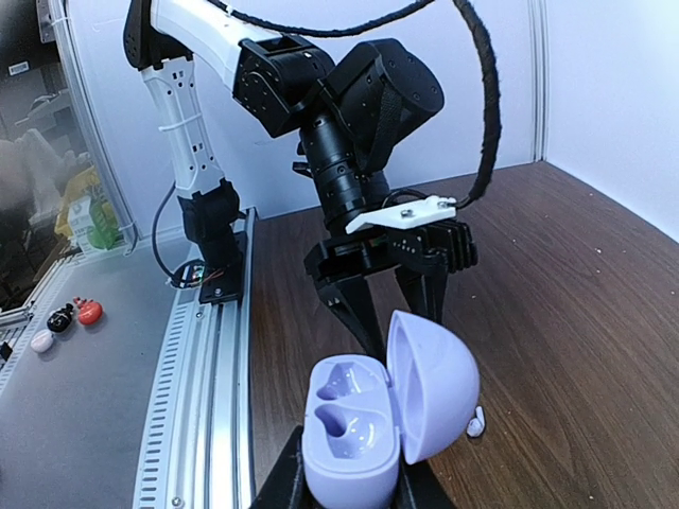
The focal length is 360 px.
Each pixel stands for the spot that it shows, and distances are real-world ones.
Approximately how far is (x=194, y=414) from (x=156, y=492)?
3.94 inches

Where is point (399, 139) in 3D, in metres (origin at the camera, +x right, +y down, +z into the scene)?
(0.038, -0.078, 0.240)

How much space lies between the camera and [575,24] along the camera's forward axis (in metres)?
0.545

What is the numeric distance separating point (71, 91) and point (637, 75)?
108.7 cm

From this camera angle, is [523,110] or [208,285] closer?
[208,285]

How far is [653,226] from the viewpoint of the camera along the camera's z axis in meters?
0.487

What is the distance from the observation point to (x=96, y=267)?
26.19 inches

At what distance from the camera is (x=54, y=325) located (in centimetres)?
48.0

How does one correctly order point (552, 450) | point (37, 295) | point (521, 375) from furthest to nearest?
1. point (37, 295)
2. point (521, 375)
3. point (552, 450)

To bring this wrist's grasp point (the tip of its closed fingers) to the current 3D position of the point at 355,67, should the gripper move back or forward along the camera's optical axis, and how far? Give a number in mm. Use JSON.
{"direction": "forward", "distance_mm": 131}

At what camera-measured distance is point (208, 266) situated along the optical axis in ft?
1.832

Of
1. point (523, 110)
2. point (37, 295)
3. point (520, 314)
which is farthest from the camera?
point (523, 110)

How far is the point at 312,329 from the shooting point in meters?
0.435

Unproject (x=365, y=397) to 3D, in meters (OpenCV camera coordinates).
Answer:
(0.005, 0.034, 0.081)

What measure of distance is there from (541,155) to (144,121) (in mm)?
934

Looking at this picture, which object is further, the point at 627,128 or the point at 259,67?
the point at 627,128

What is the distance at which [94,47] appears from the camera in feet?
1.675

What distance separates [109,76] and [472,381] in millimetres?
785

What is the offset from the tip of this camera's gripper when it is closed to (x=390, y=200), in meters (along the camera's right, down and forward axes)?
(0.033, -0.092, 0.171)

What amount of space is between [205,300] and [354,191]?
34.0 cm

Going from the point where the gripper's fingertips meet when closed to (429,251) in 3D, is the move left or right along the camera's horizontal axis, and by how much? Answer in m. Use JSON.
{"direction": "right", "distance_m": 0.042}

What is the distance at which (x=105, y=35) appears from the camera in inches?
19.90

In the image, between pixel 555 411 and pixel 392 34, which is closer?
pixel 555 411

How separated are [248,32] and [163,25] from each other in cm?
13.6

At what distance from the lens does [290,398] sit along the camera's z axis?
1.155ft

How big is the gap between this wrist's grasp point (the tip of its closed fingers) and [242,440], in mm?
276

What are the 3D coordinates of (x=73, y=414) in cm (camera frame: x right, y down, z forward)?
(-35.2, 21.0, 34.3)
